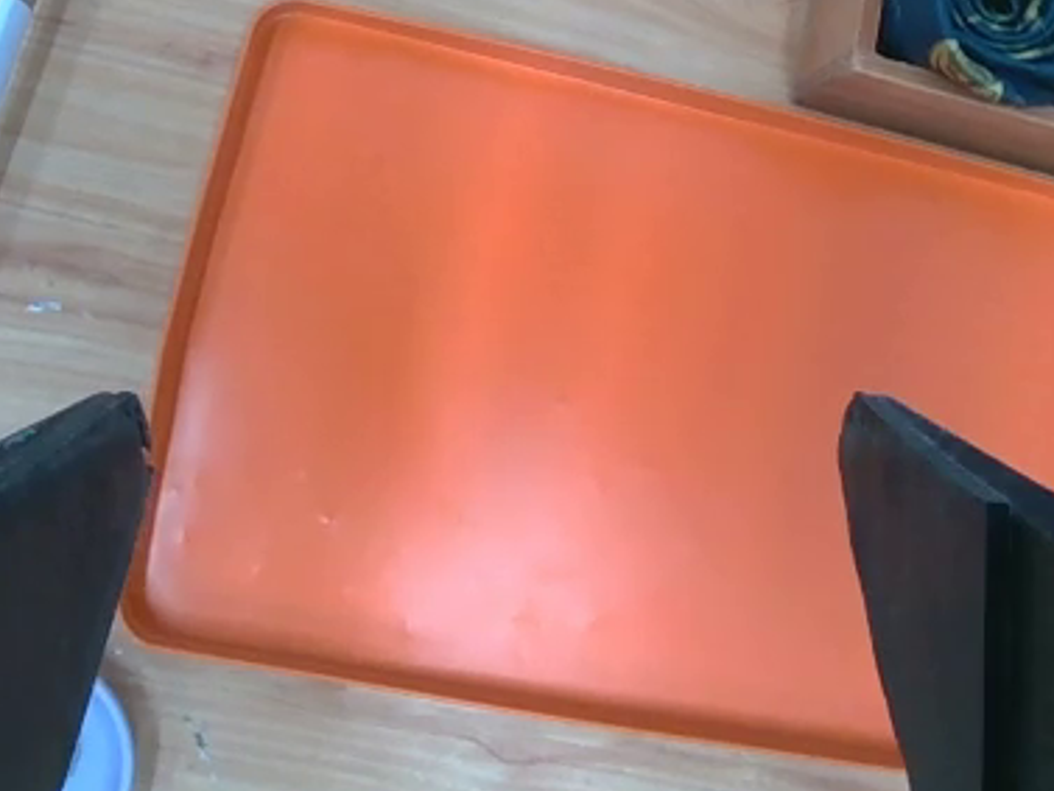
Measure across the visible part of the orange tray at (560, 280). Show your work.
Actual size ≈ 20.6 cm
Edges: (588, 716), (712, 97)
Size in pixels = √((712 − 588)² + (716 − 97)²) = 631 px
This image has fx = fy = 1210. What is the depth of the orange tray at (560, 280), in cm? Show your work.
Distance = focal length × actual size ÷ size in pixels = 1210 × 20.6 ÷ 631 = 39.5 cm
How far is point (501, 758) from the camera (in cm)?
37.2
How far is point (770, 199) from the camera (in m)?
0.409
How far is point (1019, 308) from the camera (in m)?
0.422
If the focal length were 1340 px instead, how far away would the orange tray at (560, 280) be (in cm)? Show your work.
Distance = focal length × actual size ÷ size in pixels = 1340 × 20.6 ÷ 631 = 43.7 cm
